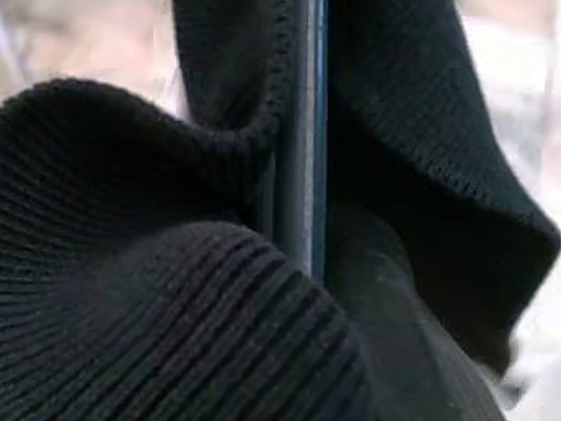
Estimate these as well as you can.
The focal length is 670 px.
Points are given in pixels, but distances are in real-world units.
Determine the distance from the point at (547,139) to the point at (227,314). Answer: 967 mm
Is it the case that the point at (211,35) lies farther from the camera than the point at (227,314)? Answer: Yes
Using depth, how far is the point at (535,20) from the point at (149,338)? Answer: 1104 mm
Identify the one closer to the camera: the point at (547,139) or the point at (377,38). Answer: The point at (377,38)
